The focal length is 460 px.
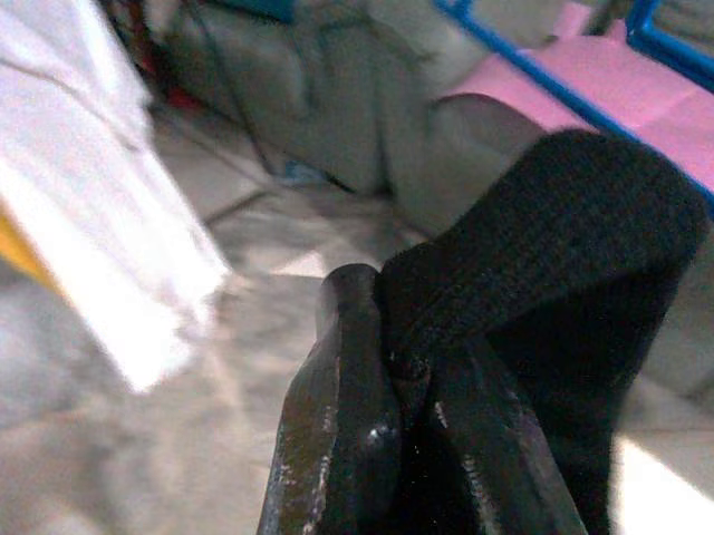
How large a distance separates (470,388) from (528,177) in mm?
30

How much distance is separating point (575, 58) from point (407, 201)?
407mm

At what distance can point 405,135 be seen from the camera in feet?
2.828

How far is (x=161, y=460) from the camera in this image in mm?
793

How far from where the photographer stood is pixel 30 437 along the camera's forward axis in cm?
83.4

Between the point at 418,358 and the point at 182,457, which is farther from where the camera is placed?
the point at 182,457

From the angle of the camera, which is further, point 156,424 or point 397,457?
point 156,424

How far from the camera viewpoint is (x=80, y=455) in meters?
0.811

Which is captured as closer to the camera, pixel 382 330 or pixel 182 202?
pixel 382 330

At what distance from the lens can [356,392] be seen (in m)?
0.058

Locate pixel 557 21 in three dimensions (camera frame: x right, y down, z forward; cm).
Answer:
(38.8, -48.4, 87.6)

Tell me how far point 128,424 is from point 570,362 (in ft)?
3.039

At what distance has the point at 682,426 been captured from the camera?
2.630 feet

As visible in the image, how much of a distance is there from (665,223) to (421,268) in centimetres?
3.3

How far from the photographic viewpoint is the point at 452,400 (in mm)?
61

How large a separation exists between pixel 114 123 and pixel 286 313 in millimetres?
509

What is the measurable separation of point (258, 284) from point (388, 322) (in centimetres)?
100.1

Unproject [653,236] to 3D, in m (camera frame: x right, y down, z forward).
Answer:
(0.038, -0.004, 0.059)

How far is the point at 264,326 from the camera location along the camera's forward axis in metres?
0.959

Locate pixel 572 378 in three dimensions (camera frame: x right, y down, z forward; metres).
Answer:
(0.043, 0.022, 0.090)

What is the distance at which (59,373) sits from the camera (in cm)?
91.0
